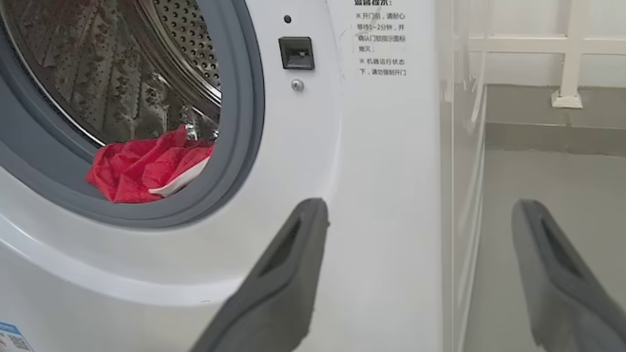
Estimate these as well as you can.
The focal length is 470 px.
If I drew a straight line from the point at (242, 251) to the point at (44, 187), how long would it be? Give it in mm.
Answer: 211
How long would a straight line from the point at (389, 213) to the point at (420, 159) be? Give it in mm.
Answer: 53
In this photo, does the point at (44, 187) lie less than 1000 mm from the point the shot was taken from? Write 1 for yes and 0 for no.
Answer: 1
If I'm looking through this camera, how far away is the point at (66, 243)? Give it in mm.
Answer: 537
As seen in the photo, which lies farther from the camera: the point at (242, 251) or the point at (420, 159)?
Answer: point at (242, 251)
